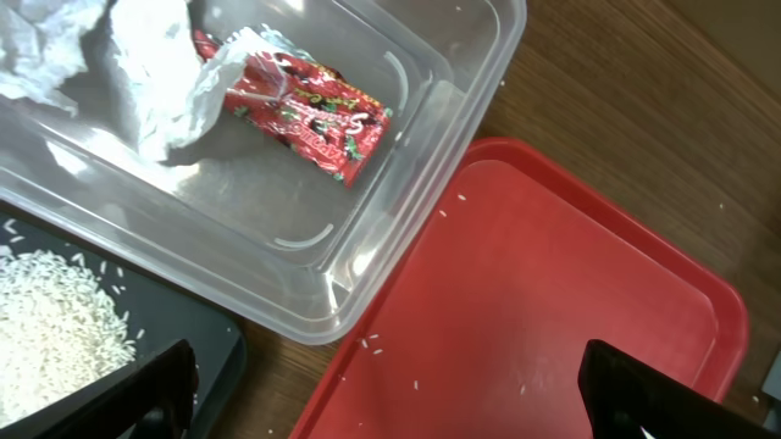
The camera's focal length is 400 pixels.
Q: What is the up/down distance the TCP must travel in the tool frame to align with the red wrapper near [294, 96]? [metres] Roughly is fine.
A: 0.04m up
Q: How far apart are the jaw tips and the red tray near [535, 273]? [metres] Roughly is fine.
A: approximately 0.23m
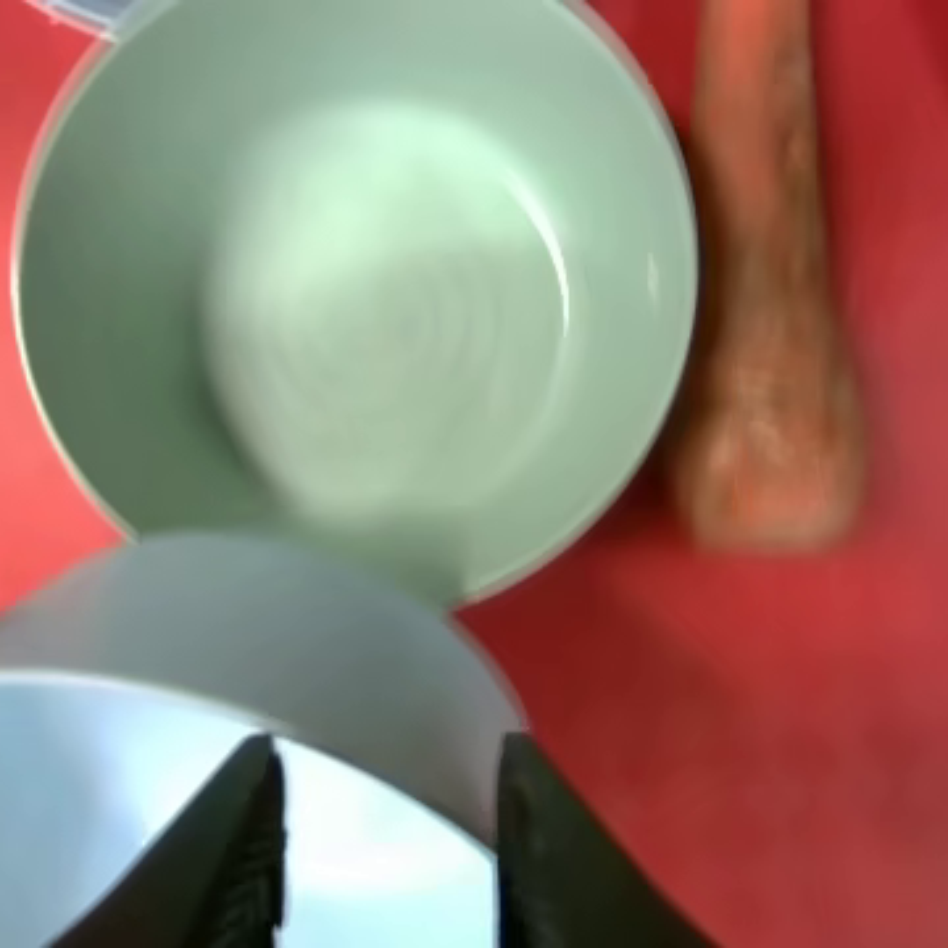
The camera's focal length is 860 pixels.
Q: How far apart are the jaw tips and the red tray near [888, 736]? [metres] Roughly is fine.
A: approximately 0.15m
